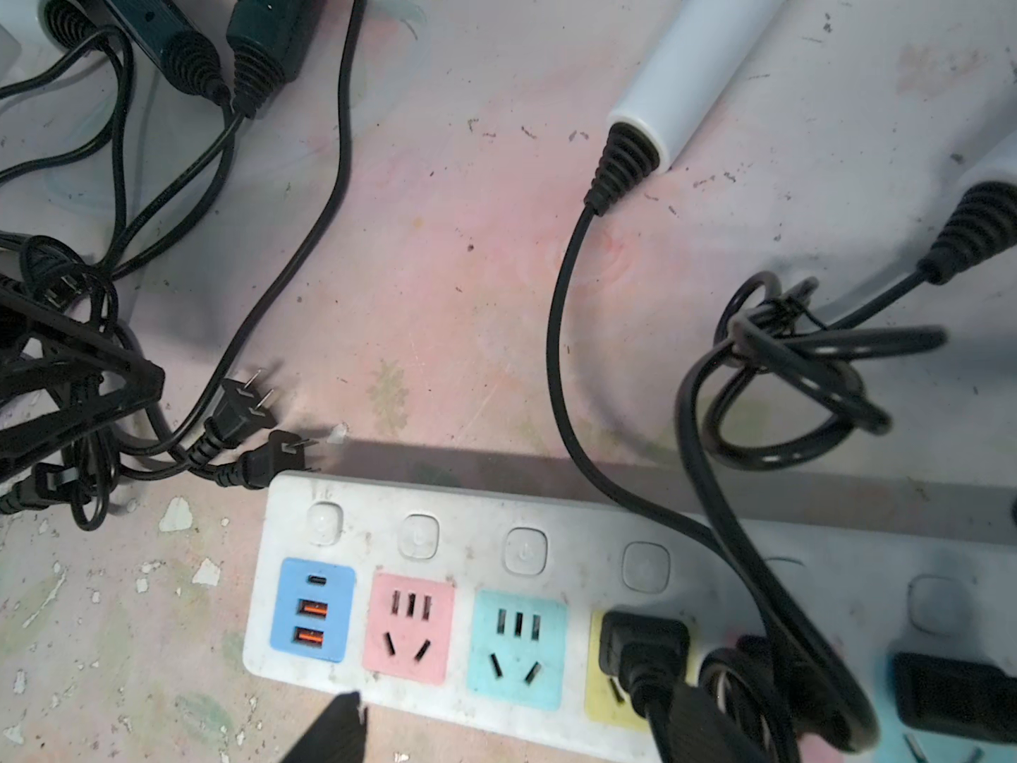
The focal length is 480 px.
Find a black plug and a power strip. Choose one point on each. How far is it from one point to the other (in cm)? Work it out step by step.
Black plug: at (281, 454), depth ≈ 22.0 cm
Power strip: at (431, 598), depth ≈ 17.9 cm
Difference in the image plane ≈ 9.0 cm
Depth difference = 22.0 - 17.9 = 4.1 cm
Straight-line distance = sqrt(difference in the image plane^2 + depth difference^2) = sqrt(9.0^2 + 4.1^2) = 9.9 cm
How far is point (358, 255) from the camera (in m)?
0.247
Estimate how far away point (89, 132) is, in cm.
31.7
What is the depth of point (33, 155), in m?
0.327
